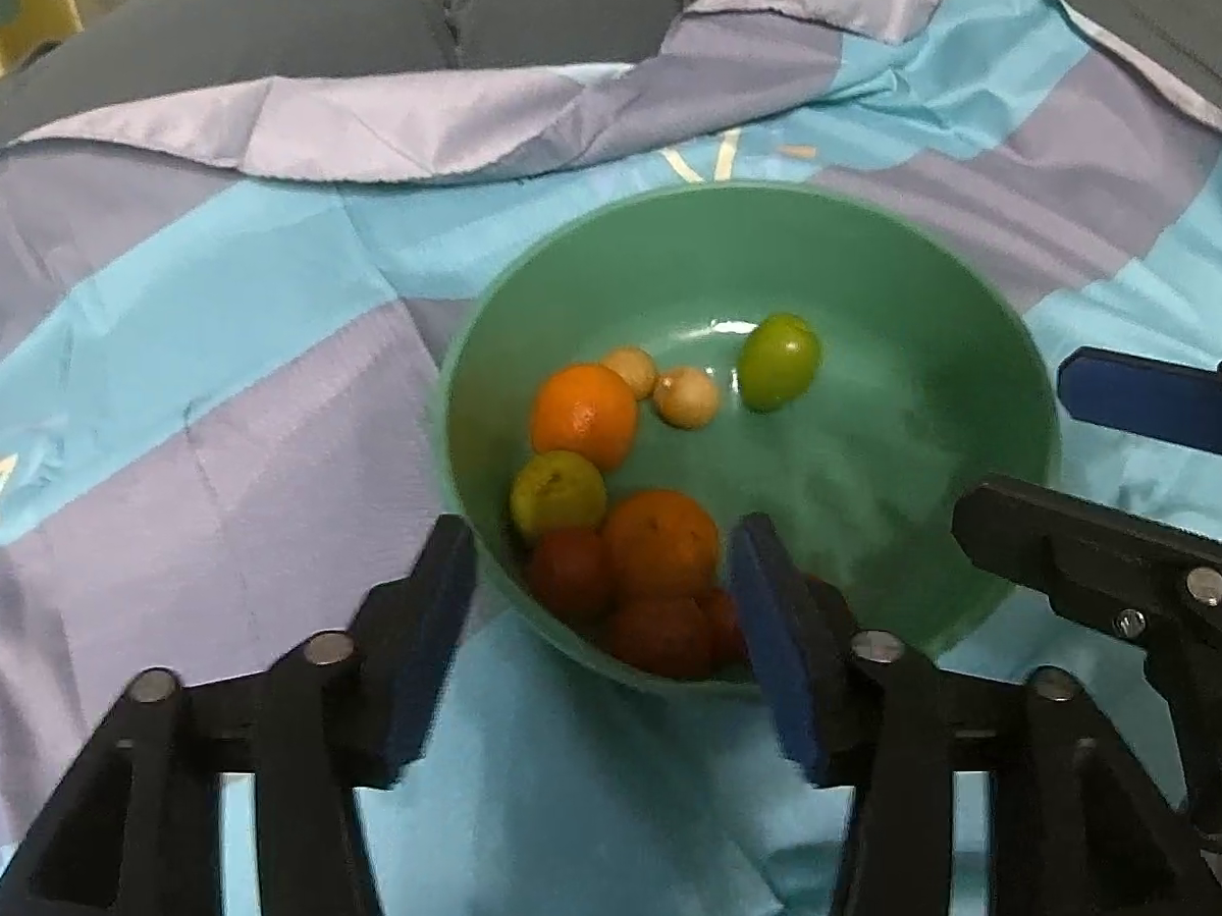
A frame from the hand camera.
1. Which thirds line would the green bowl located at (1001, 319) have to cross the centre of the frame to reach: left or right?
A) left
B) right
A
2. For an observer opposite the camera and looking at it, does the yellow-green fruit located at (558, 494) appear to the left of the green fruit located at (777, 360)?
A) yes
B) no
B
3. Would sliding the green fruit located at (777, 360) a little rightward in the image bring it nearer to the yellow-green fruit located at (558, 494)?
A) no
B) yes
A
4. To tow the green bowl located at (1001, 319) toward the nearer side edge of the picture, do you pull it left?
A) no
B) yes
A
